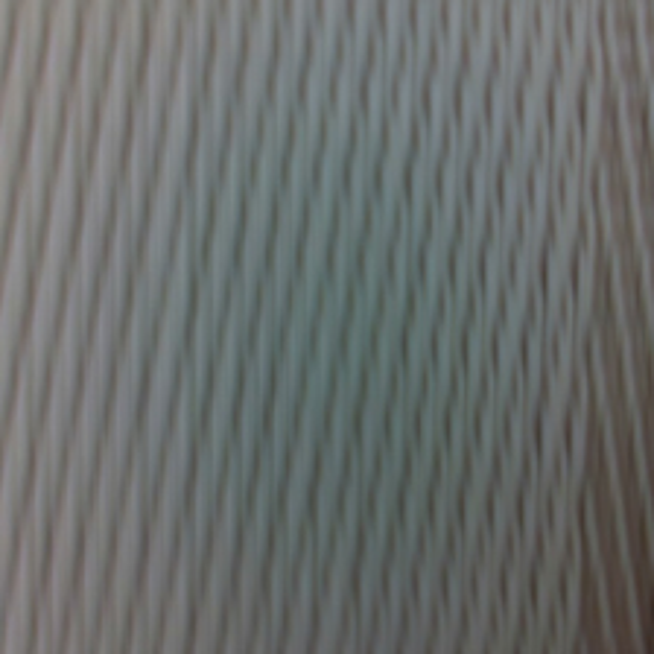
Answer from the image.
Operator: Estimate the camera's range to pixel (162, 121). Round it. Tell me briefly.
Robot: The camera is separated from pixel (162, 121) by 6 cm.
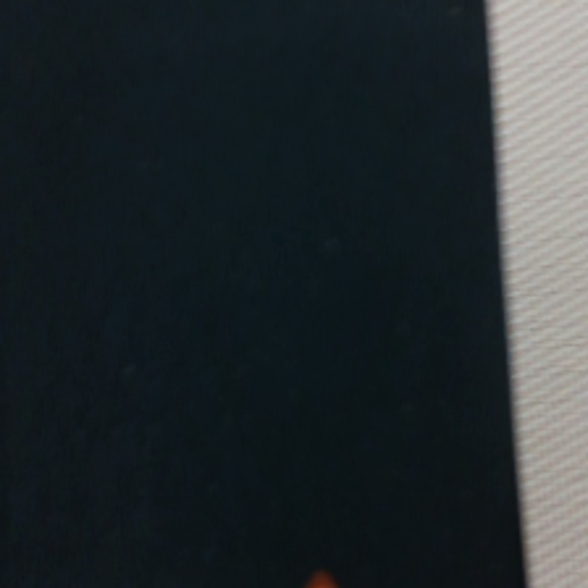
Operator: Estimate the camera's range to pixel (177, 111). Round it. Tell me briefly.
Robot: The camera is separated from pixel (177, 111) by 19 cm.
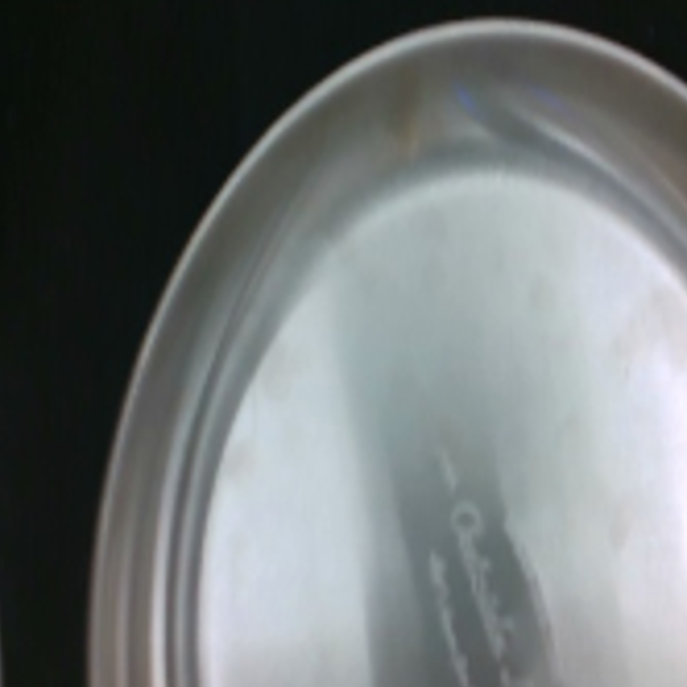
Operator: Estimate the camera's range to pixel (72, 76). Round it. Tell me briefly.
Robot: The camera is separated from pixel (72, 76) by 23 cm.
